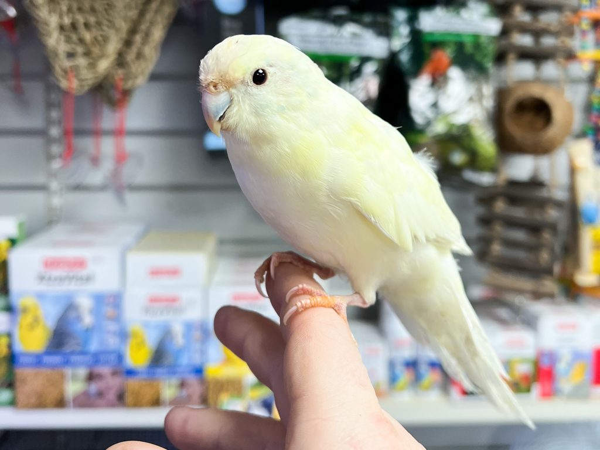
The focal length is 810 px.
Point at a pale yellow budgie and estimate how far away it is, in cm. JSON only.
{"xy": [347, 200], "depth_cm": 27.5}
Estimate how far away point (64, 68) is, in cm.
37.6
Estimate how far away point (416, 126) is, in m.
0.409
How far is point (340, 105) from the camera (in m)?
0.280
